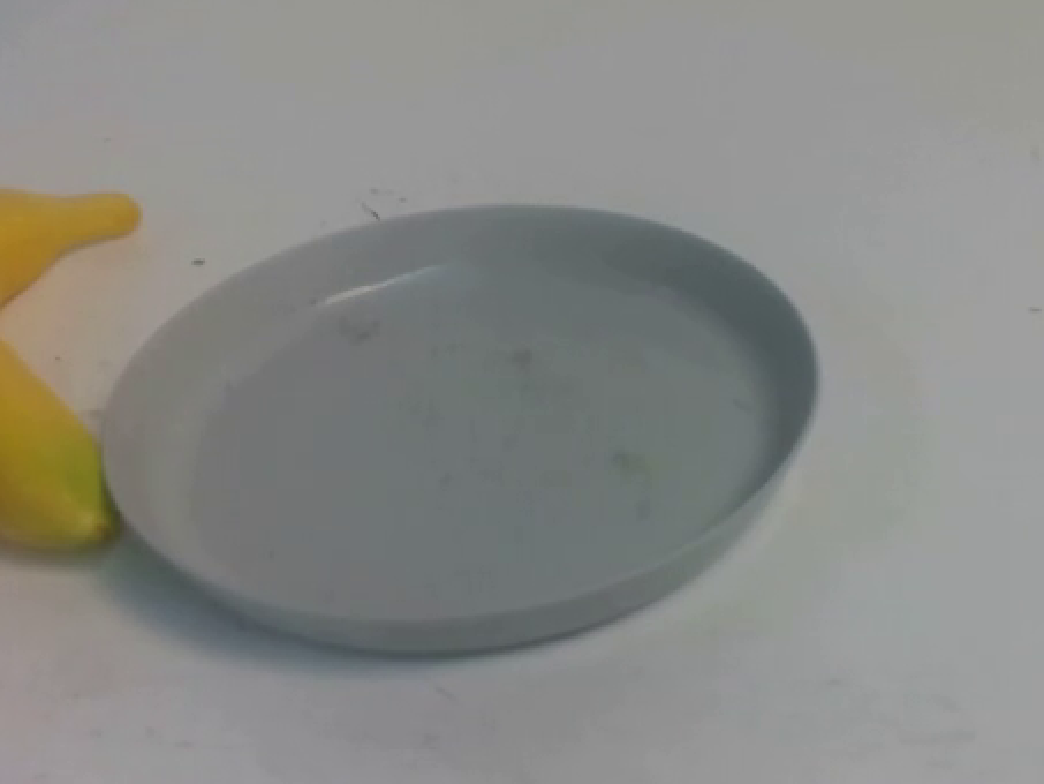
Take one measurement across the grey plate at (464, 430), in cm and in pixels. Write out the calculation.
Actual span ≈ 19.3 cm
Edge pixels: (114, 496), (817, 364)
Span in pixels = √((817 − 114)² + (496 − 364)²) = 715 px
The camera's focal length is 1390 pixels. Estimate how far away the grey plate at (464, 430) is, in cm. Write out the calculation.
Distance from the camera = focal length × actual span / span in pixels = 1390 × 19.3 / 715 = 37.5 cm
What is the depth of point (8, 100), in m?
0.584
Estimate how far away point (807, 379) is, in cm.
39.6
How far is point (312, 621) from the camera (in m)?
0.328
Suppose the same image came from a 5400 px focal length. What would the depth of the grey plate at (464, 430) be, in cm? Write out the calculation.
Distance from the camera = focal length × actual span / span in pixels = 5400 × 19.3 / 715 = 145.8 cm
